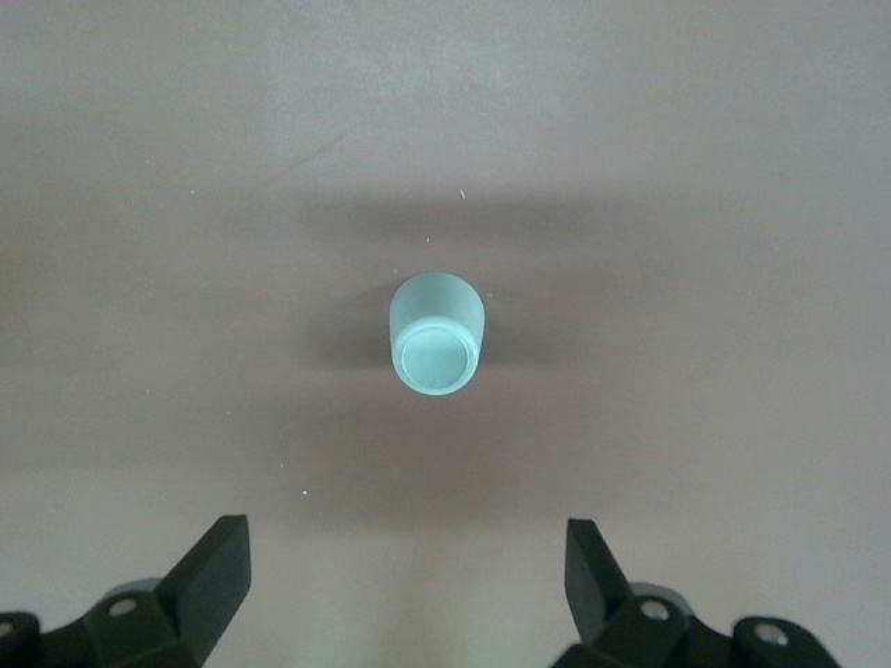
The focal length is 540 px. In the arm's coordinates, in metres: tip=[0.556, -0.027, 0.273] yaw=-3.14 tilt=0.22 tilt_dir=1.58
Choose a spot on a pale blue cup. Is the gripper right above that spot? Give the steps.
Pale blue cup: at (437, 313)
Spot straight below the gripper: (427, 332)
Error right in the image ≈ 0.007 m
Error up in the image ≈ 0.009 m
Image right, in the arm's axes = (cos(yaw), sin(yaw)) = (cos(-3.14), sin(-3.14)) = (-1.000, -0.002)
Image up, in the arm's axes = (-sin(yaw), cos(yaw)) = (0.002, -1.000)
Move = error right × image right + error up × image up = 0.007 × (-1.000, -0.002) + 0.009 × (0.002, -1.000) = (-0.007, -0.009) m
New position = tip + move = (0.556, -0.027) + (-0.007, -0.009) = (0.549, -0.036) m
Distance to move = √((-0.007)² + (-0.009)²) = 0.011 m
Lined up (within 0.02 m)? 0.011 < 0.02, so yes
